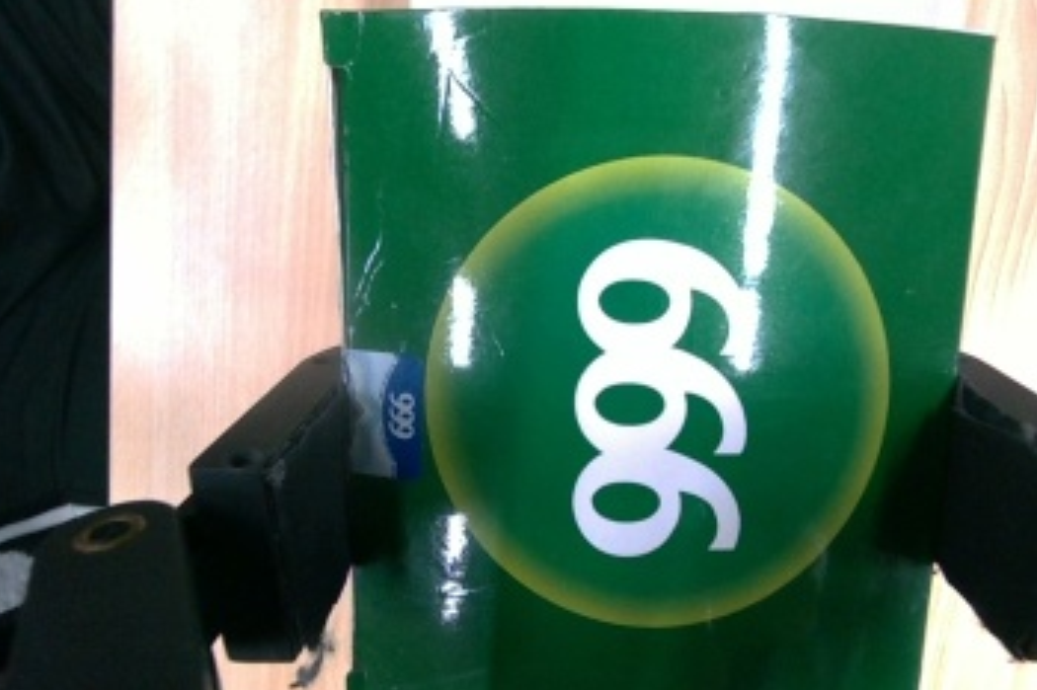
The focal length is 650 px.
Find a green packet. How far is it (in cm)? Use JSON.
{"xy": [656, 191], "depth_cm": 7.0}
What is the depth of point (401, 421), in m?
0.076
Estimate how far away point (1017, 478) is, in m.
0.070
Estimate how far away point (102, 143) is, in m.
0.402
